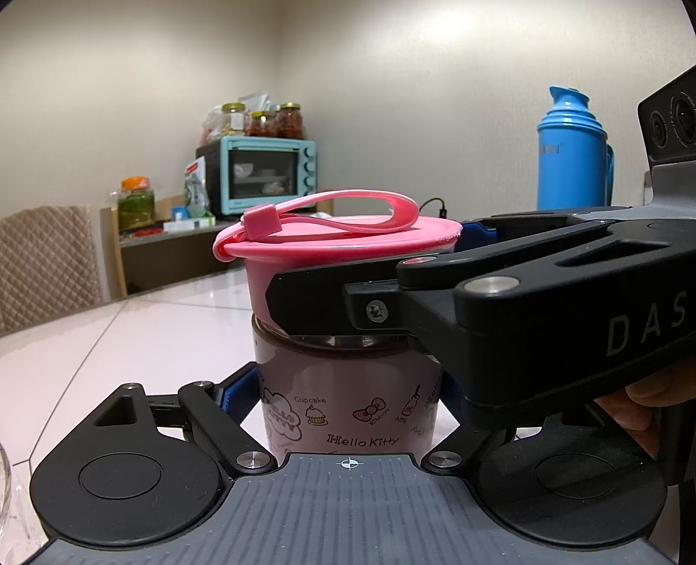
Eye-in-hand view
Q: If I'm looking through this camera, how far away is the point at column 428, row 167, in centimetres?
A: 106.0 centimetres
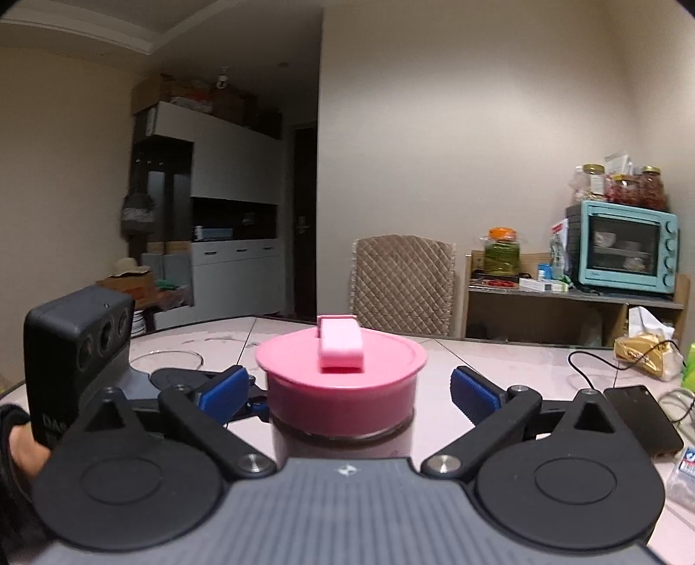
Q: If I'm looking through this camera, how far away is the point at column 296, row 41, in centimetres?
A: 175.9 centimetres
